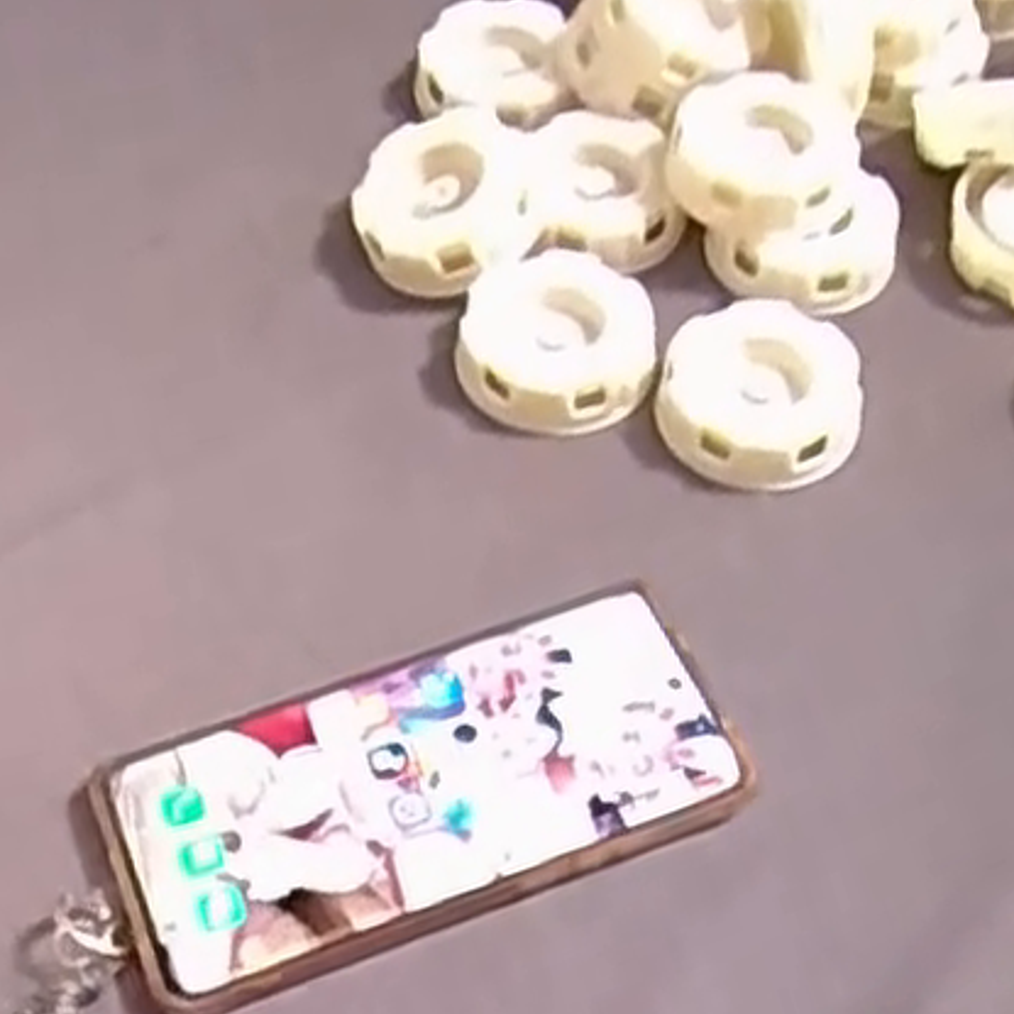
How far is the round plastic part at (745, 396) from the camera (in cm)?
52.5
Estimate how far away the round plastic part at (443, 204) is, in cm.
55.2
